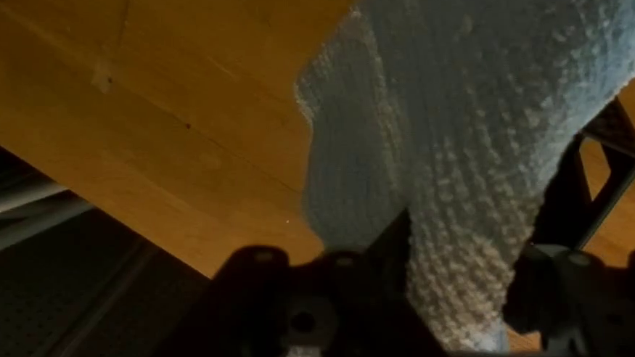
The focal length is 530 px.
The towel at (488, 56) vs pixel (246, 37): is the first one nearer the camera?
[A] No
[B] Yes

[B] Yes

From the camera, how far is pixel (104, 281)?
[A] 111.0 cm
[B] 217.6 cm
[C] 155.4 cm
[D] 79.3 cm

[A] 111.0 cm

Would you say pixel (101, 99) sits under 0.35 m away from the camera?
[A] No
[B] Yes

[A] No

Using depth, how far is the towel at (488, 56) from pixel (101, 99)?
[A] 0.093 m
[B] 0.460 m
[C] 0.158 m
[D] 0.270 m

[B] 0.460 m

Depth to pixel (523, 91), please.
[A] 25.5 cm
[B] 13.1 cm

[B] 13.1 cm

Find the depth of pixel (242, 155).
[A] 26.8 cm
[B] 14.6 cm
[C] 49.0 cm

[C] 49.0 cm

